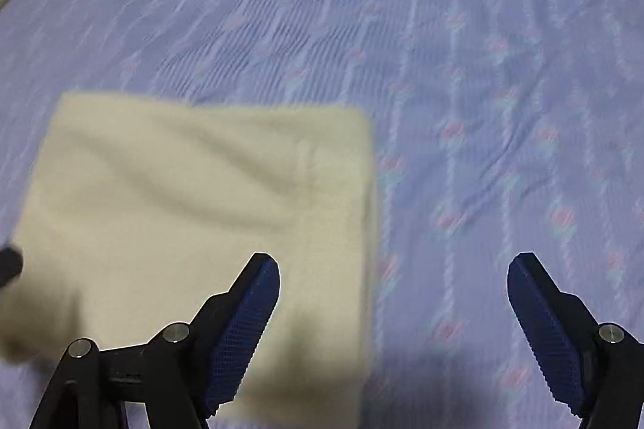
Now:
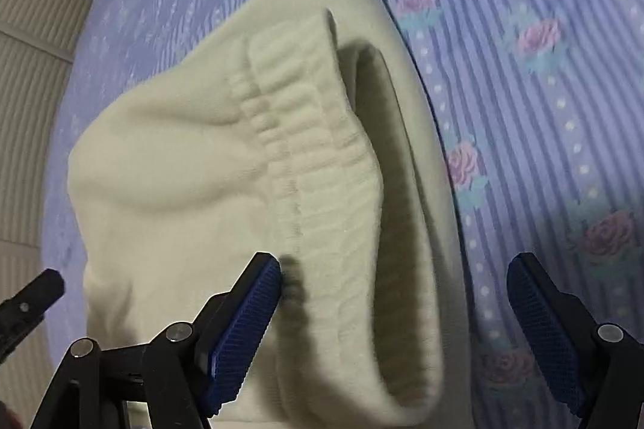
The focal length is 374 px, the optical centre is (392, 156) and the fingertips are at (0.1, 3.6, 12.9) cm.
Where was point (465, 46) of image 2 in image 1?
[413, 205]
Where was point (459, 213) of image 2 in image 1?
[376, 295]
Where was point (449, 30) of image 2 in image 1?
[407, 191]
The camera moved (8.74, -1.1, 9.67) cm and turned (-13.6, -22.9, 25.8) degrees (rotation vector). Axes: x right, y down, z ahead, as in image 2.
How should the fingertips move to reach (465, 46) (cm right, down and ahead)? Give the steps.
Same point in image 1: (413, 205)
Lens distortion: small
With the camera's turn undone = (413, 205) rotated by (13.6, 22.9, -25.8) degrees = (572, 66)
Shift in x = 572 - 465 = 107 px
Pixels from centre = 572 - 392 = 180 px
Depth = (focal length * move right - pixels from centre * move ahead) / shift = (374 * 8.74 - 180 * 9.67) / 107 = (3268.76 - 1740.6) / 107 = 1528.16 / 107 = 14.3 cm
Right of the camera ~ 2.9 cm
Down from the camera ~ -4.4 cm
Offset = (right, down, depth) - fingertips = (2.9, -4.4, 14.3) - (0.1, 3.6, 12.9) = (2.8, -8.0, 1.4) cm
Between the fingers? no
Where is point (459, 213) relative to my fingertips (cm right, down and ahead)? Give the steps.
Same point in image 1: (376, 295)
Lens distortion: small
With the camera's turn undone = (376, 295) rotated by (13.6, 22.9, -25.8) degrees = (570, 169)
Shift in x = 570 - 459 = 111 px
Pixels from centre = 570 - 392 = 178 px
Depth = (focal length * move right - pixels from centre * move ahead) / shift = (374 * 8.74 - 178 * 9.67) / 111 = (3268.76 - 1721.26) / 111 = 1547.5 / 111 = 13.9 cm
Right of the camera = (x - centre x) * depth / focal length = (459 - 392) * 13.9 / 374 = 2.5 cm
Down from the camera = (y - centre y) * depth / focal length = (213 - 156) * 13.9 / 374 = 2.1 cm
Offset = (right, down, depth) - fingertips = (2.5, 2.1, 13.9) - (0.1, 3.6, 12.9) = (2.4, -1.5, 1.0) cm
Between the fingers? maybe
